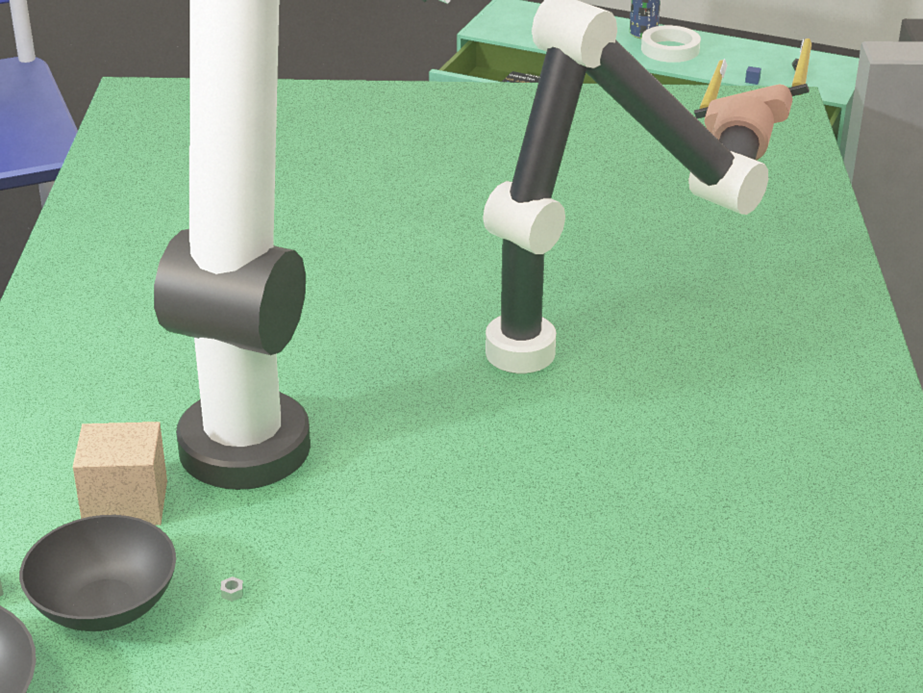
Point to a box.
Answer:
[121,471]

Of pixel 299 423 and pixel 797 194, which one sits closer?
pixel 299 423

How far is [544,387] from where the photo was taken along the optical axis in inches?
70.38

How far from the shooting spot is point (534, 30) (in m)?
1.672

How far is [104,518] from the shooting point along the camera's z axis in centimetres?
154.1

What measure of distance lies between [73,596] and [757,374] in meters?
0.755

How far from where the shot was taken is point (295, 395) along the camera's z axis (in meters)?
1.774

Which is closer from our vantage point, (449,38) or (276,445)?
(276,445)

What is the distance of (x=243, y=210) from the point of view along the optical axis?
151.7 cm

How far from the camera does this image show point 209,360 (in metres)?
1.595

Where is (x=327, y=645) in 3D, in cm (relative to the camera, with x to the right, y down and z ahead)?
(-11.7, 26.1, 147.0)

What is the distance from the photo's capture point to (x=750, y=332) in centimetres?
187.5

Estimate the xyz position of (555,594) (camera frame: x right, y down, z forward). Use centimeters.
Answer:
(8.5, 22.5, 152.4)

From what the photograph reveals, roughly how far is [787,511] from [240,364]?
21.40 inches

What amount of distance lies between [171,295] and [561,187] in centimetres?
73.0

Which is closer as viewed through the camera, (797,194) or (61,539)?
(61,539)

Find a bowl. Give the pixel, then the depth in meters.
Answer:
[98,572], 1.539 meters

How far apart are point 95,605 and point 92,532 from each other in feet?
0.239

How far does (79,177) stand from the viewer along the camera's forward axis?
7.094 ft
